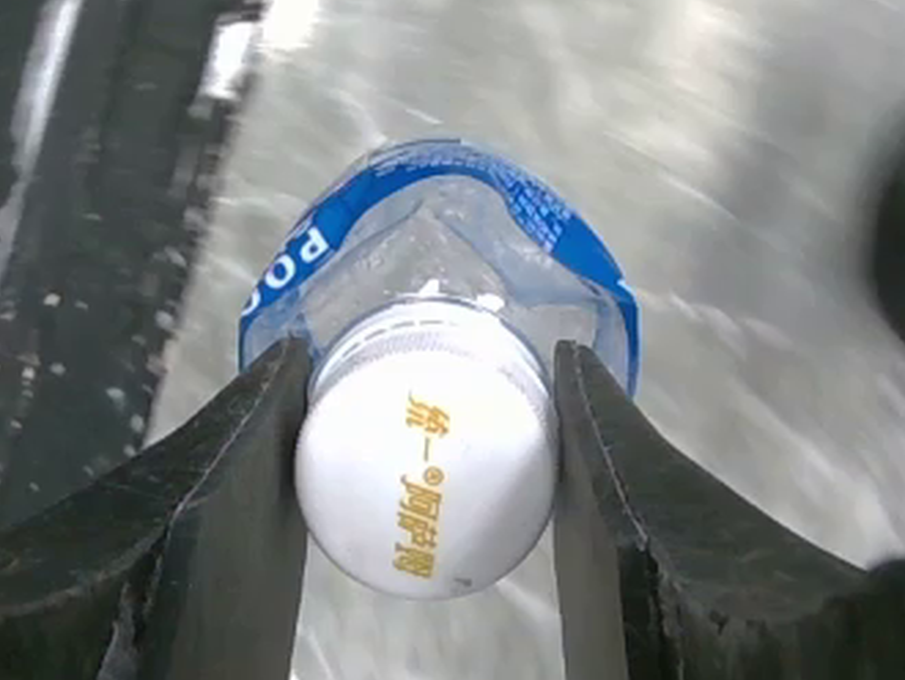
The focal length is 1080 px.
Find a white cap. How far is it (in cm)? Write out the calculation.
Position in the image: (429, 462)
Endpoints: (426, 300), (426, 596)
Span in the image = 596 - 300 = 296 px
Actual span ~ 3.4 cm
Distance from the camera = focal length * actual span / span in the image = 1080 * 3.4 / 296 = 12.4 cm
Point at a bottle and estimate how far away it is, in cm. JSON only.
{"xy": [459, 357], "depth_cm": 11.9}
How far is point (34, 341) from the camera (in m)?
0.382
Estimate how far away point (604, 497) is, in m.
0.092
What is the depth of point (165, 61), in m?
0.379
